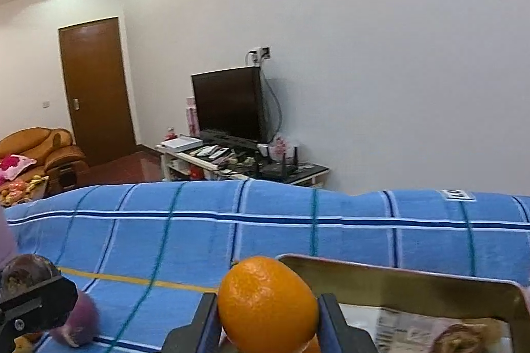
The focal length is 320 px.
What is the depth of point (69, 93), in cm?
339.4
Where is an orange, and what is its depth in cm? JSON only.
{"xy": [269, 315], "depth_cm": 10.0}
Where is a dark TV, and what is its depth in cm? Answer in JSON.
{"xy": [230, 95], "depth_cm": 180.9}
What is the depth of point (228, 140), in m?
1.994
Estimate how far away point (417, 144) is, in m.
1.154
